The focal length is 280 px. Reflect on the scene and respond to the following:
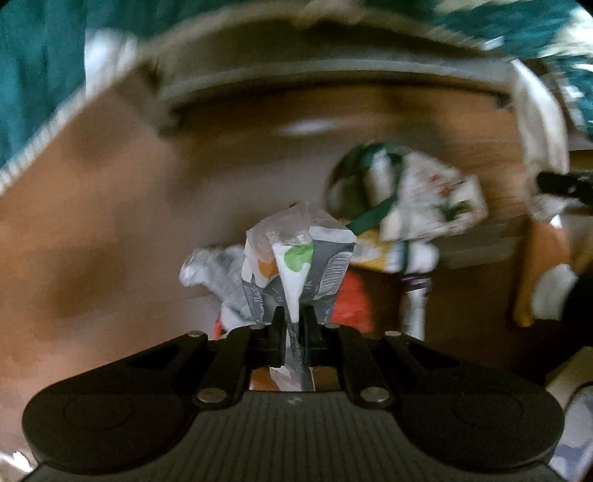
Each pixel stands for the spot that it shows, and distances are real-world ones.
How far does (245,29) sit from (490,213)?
1.482ft

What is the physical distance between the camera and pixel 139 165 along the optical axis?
306mm

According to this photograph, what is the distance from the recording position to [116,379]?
0.192 ft

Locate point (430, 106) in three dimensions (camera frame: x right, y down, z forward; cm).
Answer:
(21.0, -21.5, 35.0)

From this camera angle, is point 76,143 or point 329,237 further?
point 76,143

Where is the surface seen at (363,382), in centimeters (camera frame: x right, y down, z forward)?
(1.8, 3.6, 6.6)

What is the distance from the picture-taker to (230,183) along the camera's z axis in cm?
32.7

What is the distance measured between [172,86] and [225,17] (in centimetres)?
11.4

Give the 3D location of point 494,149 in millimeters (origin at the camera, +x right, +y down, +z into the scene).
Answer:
(359, -172, 377)

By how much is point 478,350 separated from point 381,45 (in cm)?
53.5

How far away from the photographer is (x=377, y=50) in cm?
22.3

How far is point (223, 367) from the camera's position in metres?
0.07

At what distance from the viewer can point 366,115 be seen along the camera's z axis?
340 mm

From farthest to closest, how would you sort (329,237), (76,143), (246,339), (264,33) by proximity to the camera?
(76,143), (264,33), (329,237), (246,339)

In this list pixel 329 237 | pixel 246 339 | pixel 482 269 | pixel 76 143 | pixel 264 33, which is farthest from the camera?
pixel 482 269

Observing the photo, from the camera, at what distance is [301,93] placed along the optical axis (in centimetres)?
32.4

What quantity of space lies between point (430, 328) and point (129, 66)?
48.6 centimetres

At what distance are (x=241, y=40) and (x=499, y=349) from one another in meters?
0.68

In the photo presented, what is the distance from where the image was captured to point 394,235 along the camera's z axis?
0.30m

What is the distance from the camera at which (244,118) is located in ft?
1.04

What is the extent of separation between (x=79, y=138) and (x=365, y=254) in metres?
0.42

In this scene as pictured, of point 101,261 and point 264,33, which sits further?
point 101,261
